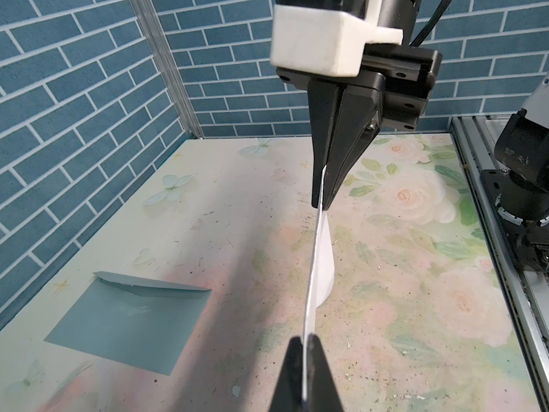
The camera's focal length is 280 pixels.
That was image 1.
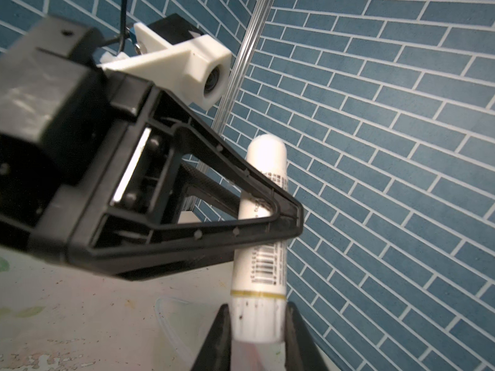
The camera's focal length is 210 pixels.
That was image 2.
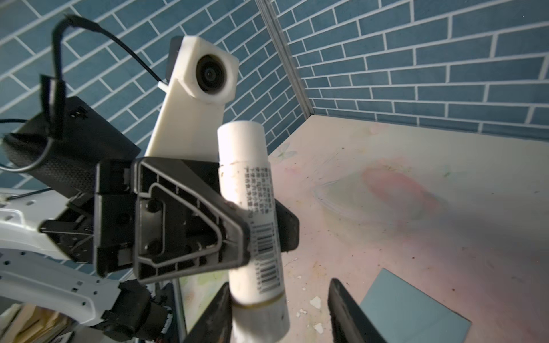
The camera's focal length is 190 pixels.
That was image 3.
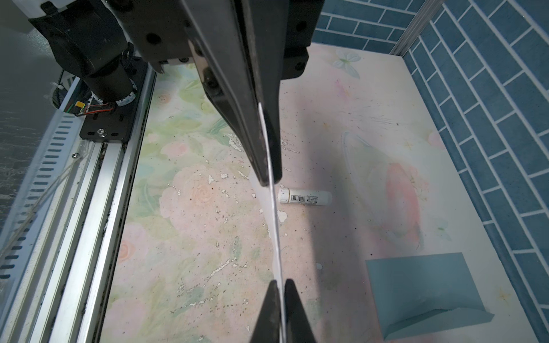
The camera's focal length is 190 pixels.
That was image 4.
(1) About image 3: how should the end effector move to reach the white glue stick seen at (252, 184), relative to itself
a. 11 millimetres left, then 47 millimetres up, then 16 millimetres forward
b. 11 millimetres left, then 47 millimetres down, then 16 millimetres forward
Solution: a
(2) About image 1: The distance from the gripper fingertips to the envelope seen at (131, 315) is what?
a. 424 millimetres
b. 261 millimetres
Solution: a
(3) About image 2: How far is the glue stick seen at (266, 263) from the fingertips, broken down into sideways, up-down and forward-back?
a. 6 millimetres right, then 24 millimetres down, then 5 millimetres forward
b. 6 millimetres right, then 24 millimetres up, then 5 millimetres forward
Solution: b
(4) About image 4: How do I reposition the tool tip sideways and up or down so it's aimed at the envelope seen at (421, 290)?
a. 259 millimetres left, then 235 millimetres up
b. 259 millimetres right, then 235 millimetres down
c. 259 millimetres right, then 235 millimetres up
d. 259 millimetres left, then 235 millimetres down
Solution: b
